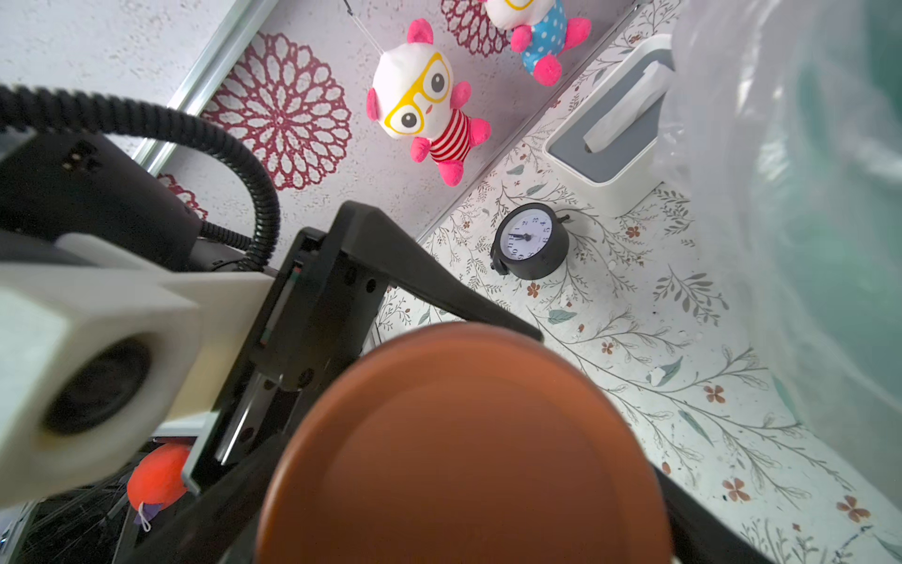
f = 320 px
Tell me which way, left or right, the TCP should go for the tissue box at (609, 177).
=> right
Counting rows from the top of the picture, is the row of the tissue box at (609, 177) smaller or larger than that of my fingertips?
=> smaller
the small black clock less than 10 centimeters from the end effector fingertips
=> no
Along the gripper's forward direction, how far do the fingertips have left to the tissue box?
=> 28.8 centimeters
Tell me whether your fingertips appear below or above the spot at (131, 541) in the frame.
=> above
